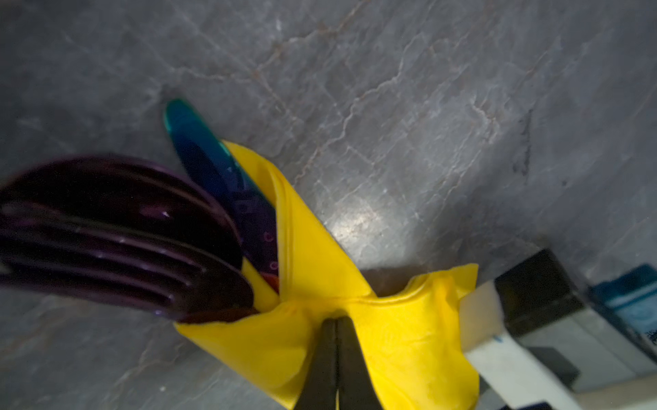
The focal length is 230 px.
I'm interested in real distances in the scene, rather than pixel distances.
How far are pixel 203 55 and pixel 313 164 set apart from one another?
1.66 inches

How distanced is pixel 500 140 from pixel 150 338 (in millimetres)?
158

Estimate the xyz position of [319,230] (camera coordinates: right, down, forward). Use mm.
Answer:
(-5, 10, 84)

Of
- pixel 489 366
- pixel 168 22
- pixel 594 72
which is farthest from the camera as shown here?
pixel 594 72

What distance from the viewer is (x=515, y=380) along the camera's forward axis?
3.22 inches

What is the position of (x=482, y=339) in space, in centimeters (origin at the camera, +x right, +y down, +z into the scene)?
(5.5, 4.7, 8.5)

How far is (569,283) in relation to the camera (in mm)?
72

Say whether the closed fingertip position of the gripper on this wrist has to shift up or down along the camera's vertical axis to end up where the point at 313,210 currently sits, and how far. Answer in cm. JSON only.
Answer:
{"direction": "up", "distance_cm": 4.8}

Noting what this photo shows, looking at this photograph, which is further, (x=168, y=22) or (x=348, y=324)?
(x=348, y=324)

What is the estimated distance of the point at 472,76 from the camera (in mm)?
91

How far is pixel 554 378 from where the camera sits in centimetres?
7.6

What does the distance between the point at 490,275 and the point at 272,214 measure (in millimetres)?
124

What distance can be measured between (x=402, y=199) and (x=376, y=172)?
0.056 feet

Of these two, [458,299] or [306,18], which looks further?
[458,299]

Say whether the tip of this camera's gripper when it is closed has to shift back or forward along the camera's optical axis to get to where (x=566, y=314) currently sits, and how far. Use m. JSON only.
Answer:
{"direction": "back", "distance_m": 0.025}

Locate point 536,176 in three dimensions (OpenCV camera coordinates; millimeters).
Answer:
(104, -12, 119)

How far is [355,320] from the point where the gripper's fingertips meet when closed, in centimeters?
1.2

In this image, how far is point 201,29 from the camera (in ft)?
0.203

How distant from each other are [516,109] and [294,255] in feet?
0.368

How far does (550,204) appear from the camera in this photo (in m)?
0.128

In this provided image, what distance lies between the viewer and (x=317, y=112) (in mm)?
77

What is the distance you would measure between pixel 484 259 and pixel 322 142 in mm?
106

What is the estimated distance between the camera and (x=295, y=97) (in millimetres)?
73

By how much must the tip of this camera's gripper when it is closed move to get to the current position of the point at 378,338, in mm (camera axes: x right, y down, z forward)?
(21, 6, 10)

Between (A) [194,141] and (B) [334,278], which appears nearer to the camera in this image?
(A) [194,141]

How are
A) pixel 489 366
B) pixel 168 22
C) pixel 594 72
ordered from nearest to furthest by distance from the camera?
pixel 168 22, pixel 489 366, pixel 594 72

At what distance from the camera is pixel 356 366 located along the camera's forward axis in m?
0.068
